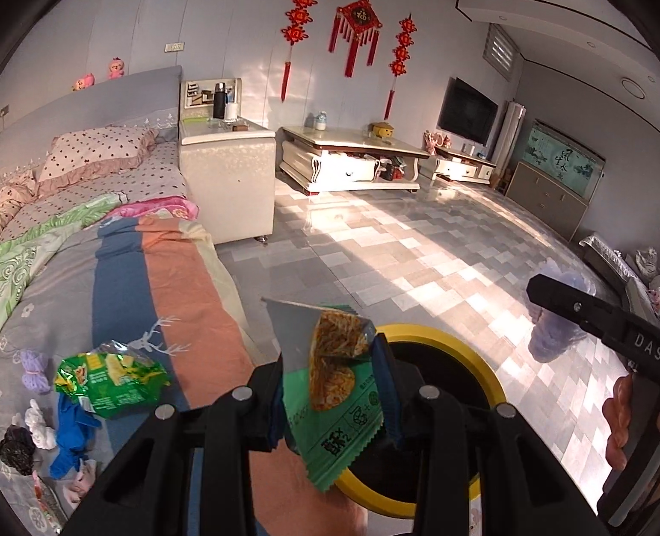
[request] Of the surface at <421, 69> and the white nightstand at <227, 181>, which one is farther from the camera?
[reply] The surface at <421, 69>
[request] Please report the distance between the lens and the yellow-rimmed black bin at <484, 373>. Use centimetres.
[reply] Approx. 31.7 centimetres
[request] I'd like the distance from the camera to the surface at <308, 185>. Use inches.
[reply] Approx. 77.4 inches
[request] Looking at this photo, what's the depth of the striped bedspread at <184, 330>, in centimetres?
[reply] Approx. 33.1 centimetres
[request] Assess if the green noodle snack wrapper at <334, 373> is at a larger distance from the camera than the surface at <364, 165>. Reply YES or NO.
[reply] NO
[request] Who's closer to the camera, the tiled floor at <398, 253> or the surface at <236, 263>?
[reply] The surface at <236, 263>
